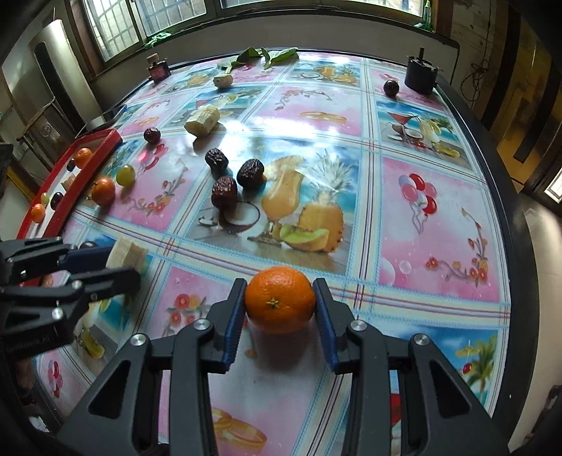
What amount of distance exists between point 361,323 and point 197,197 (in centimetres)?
16.1

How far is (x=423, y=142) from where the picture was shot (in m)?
0.19

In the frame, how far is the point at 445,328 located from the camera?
0.334ft

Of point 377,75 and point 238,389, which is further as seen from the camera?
point 377,75

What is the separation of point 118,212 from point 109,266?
0.10 metres

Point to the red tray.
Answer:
(76, 182)

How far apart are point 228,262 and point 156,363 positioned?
0.294 ft

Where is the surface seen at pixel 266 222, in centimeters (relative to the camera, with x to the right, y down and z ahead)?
(-0.9, -0.6, 15.8)

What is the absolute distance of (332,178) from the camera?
6.80 inches

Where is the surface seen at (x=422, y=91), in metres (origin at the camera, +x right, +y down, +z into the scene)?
(0.251, -0.244, 0.255)

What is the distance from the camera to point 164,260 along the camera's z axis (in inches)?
5.95

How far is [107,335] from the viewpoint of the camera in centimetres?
12.1

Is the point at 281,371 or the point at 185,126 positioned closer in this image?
the point at 281,371

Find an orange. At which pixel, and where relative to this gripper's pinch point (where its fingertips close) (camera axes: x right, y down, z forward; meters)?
(279, 298), offset (-0.001, -0.006, -0.035)

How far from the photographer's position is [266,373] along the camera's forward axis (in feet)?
0.35

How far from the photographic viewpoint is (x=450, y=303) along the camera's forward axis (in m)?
0.11

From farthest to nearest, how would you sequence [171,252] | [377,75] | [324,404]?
[377,75]
[171,252]
[324,404]

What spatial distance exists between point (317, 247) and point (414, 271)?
0.07 m

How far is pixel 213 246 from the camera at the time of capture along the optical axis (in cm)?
15.3
